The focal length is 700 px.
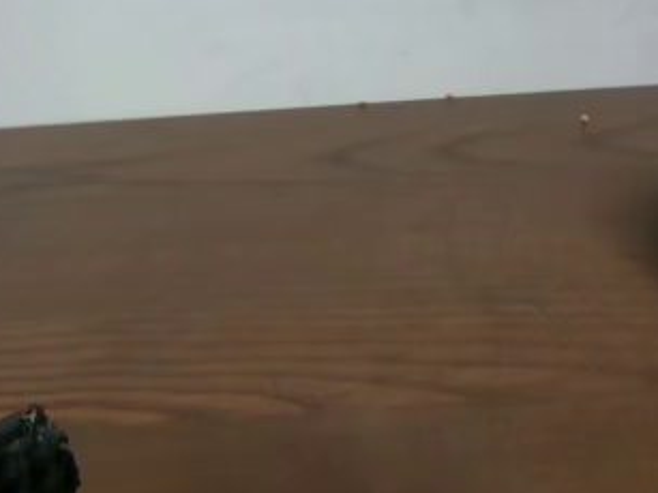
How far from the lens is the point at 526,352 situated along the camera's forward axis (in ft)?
1.10

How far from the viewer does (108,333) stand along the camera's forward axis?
0.39 m

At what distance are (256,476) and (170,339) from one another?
0.11 metres

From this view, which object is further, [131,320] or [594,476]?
[131,320]

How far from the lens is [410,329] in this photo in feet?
1.18

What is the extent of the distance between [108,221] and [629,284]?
13.11 inches

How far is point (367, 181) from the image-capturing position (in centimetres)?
49.5

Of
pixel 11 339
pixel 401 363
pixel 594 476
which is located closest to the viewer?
pixel 594 476

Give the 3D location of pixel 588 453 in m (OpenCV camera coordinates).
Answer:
(0.109, 0.086, 0.284)

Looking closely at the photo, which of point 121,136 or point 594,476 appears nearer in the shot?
point 594,476

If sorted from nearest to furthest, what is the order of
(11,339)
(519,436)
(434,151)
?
1. (519,436)
2. (11,339)
3. (434,151)

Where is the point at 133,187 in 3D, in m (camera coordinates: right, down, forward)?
(-0.139, -0.043, 0.520)

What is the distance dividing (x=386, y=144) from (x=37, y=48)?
0.998ft

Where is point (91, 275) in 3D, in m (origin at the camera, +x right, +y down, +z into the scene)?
(-0.140, 0.017, 0.433)

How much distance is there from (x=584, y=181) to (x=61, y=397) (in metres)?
0.34

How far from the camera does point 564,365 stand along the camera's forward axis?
325 mm

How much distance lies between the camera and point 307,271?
0.41 m

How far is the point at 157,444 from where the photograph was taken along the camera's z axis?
12.51 inches

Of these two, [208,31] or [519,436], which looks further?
[208,31]

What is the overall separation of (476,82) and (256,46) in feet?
0.63

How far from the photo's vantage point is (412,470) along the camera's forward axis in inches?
11.40

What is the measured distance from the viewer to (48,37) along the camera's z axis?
23.27 inches

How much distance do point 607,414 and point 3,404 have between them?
280 millimetres
